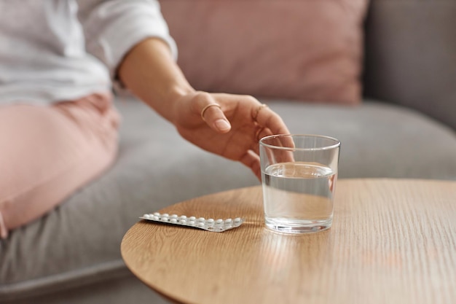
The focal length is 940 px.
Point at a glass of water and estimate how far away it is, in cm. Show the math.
Location: (299, 181)
Endpoints: (297, 232), (300, 135)
Size in pixels = sqrt((300 - 297)^2 + (232 - 135)^2) = 97 px
Physical size ≈ 9.8 cm
Depth = focal length * physical size / size in pixels = 940 * 9.8 / 97 = 95.0 cm
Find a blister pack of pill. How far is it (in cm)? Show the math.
Location: (195, 221)
Endpoints: (140, 216), (240, 225)
Size in pixels = sqrt((240 - 140)^2 + (225 - 216)^2) = 100 px
Physical size ≈ 10.3 cm
Depth = focal length * physical size / size in pixels = 940 * 10.3 / 100 = 96.8 cm
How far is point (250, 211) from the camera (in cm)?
102.4
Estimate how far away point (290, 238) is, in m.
0.932
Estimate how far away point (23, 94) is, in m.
1.452
